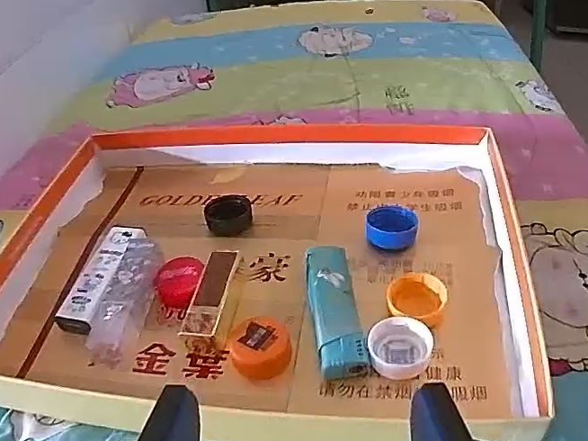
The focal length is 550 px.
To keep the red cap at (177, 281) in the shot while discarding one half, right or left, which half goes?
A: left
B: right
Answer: B
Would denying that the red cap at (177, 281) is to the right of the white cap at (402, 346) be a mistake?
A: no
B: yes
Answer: A
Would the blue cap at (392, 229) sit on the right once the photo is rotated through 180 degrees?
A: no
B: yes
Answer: A
